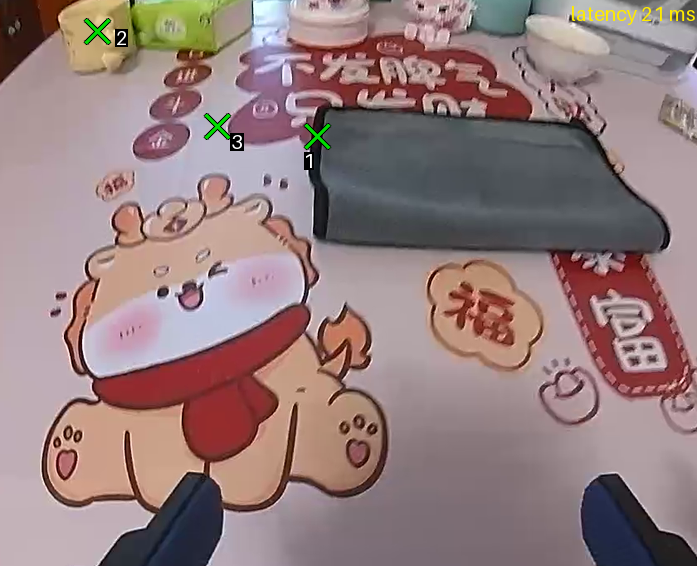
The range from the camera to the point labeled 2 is 19.8 inches.
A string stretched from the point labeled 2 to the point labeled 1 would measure 13.1 inches.
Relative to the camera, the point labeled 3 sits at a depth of 18.6 inches.
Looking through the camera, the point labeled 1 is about 16.9 inches away.
